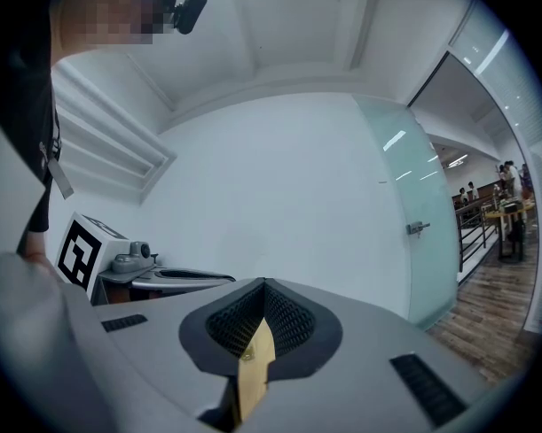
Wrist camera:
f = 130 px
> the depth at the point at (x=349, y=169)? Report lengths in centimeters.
91.5
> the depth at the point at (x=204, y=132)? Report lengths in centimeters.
111.5
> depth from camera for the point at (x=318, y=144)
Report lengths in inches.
38.1
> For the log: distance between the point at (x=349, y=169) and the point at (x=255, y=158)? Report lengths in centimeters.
72.7
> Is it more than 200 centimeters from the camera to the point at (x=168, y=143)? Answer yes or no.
no
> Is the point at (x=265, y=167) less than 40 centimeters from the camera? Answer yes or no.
no
